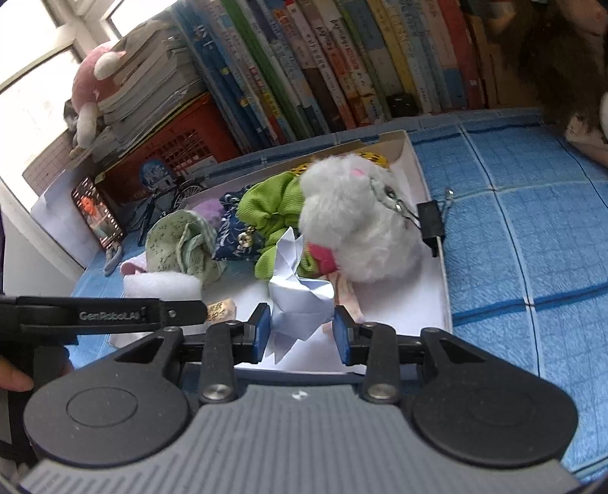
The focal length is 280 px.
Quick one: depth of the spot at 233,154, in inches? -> That's 16.4 in.
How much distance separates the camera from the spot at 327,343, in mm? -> Its depth is about 177 mm.
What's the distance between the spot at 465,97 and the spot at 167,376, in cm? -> Somewhere around 41.9 cm.
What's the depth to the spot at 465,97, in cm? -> I'd estimate 30.0 cm.
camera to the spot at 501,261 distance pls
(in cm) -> Somewhere near 15.4 cm.
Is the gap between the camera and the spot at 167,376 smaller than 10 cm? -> Yes
